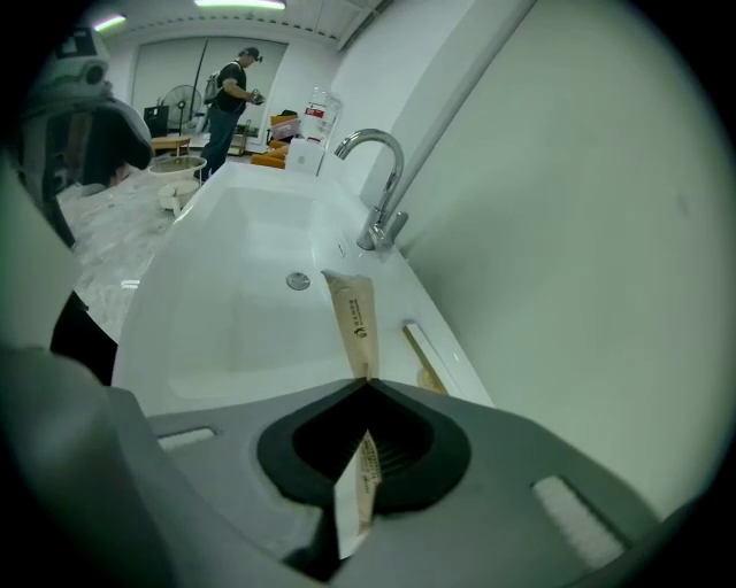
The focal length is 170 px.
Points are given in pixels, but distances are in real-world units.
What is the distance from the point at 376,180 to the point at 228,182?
1.653 feet

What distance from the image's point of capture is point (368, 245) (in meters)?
0.438

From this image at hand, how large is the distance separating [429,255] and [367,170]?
37.1cm

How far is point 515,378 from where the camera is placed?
0.290 metres

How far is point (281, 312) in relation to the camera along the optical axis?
384mm

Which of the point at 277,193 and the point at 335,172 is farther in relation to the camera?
the point at 335,172

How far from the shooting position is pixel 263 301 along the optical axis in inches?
15.08

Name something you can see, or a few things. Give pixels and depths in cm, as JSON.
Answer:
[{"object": "tap", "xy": [374, 233], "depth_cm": 39.2}, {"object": "slim pale strip", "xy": [423, 350], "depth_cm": 29.6}, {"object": "sachet", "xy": [354, 322], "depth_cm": 11.7}]

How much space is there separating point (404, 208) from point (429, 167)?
174 mm

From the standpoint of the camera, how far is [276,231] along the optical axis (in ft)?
1.768

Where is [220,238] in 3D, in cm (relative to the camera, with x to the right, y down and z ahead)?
(-37.7, -14.2, 35.3)

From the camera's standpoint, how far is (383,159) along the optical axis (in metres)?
0.500

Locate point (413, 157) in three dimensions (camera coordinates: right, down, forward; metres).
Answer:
(0.159, -0.484, 0.515)

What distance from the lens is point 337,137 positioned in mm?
911

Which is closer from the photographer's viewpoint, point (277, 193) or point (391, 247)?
point (391, 247)

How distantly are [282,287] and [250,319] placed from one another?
0.122 metres

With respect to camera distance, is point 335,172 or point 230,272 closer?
point 230,272

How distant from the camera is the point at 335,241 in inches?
18.33
